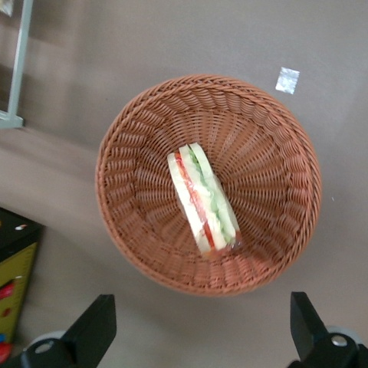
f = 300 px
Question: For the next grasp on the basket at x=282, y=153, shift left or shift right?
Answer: right

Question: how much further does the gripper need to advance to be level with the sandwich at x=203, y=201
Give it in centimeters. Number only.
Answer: 19.1

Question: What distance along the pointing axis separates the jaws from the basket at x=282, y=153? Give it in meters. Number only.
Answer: 0.255

